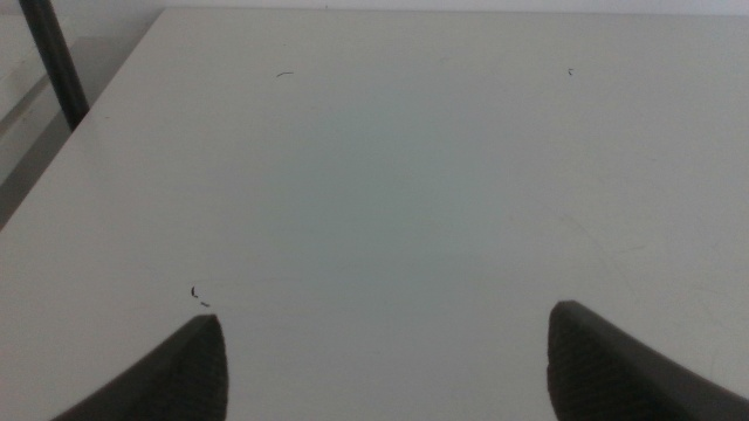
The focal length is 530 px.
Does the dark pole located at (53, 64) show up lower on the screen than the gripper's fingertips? No.
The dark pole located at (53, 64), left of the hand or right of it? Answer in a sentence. To bring the tool in line with the dark pole located at (53, 64), nudge it left.
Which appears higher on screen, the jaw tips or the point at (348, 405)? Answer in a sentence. In the photo, the jaw tips appear higher than the point at (348, 405).
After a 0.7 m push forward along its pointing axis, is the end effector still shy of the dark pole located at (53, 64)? no
